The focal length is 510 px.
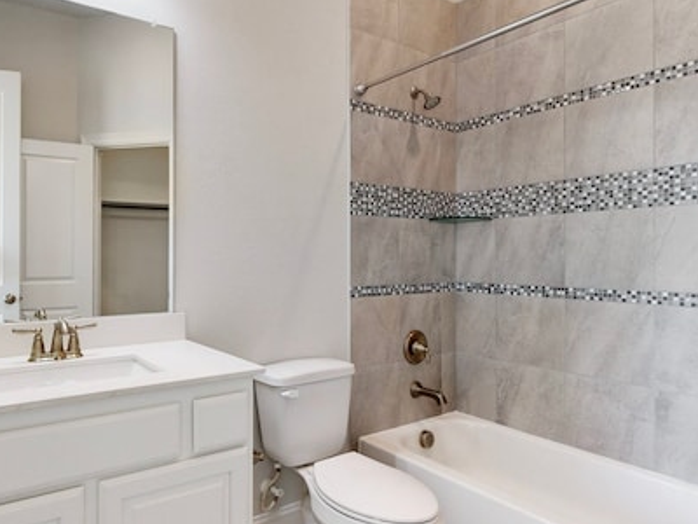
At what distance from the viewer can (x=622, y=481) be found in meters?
2.17

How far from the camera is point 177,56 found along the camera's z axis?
1800mm

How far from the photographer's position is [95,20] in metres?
1.61

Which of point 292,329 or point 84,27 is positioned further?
point 292,329

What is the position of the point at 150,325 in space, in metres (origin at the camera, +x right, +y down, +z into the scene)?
(-0.71, 0.23, 1.74)

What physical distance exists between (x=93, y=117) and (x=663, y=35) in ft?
7.03

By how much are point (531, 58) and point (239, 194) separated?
1.53 m

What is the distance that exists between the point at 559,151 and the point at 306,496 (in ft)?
6.11

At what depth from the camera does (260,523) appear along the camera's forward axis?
208 centimetres

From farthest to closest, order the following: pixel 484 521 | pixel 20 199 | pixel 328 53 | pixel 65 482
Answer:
pixel 328 53 > pixel 484 521 > pixel 20 199 > pixel 65 482

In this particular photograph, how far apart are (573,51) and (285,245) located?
1.51m

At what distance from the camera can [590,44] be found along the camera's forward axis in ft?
7.55

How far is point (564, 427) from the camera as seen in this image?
240cm

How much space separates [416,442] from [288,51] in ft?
6.11

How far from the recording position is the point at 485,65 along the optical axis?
2675 mm

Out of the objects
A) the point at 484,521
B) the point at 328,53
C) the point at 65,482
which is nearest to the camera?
the point at 65,482

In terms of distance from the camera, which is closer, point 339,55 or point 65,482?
point 65,482

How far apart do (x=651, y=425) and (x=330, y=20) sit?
211 cm

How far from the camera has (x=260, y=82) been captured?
6.69 ft

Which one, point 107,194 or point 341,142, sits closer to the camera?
point 107,194

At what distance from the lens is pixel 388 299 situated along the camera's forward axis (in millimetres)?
2500

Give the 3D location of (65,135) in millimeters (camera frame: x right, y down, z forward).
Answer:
(-954, -425, 1596)

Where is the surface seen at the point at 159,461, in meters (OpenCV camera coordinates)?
(-0.48, 0.50, 1.24)
